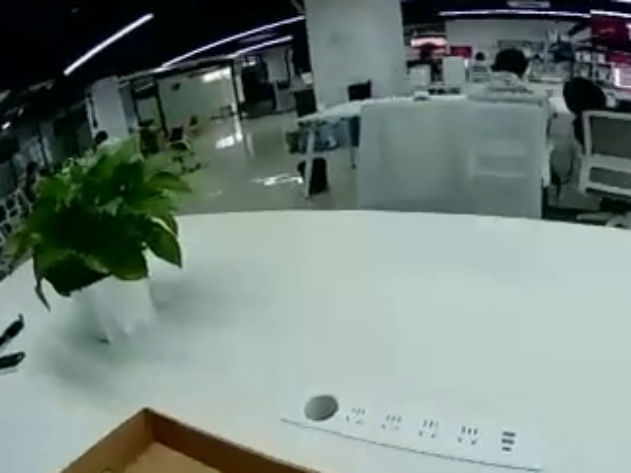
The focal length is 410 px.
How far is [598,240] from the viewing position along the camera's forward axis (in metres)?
0.67

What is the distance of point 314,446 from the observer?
0.39 metres

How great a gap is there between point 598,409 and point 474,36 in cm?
593.5

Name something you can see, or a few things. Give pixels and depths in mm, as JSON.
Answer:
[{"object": "power strip", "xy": [421, 425], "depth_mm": 386}, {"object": "potted plant", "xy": [100, 217], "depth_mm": 588}]

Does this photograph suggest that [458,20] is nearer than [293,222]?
No

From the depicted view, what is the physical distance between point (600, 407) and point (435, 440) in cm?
19.2

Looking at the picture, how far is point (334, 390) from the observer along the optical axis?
46.5 cm

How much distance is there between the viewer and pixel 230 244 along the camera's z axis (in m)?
0.97

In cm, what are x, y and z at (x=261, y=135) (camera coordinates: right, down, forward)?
(-76.9, -140.2, 553.1)

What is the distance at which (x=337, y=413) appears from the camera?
42.9cm

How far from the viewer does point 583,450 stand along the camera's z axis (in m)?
0.30

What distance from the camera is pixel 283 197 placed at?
12.204ft

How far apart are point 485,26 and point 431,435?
6.00 meters

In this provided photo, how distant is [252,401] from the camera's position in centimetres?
47.6

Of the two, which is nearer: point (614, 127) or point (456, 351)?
point (456, 351)

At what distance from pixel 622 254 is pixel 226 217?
1007mm

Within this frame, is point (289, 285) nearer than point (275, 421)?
No

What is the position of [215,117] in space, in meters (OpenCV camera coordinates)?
(-1.539, -1.792, 5.849)
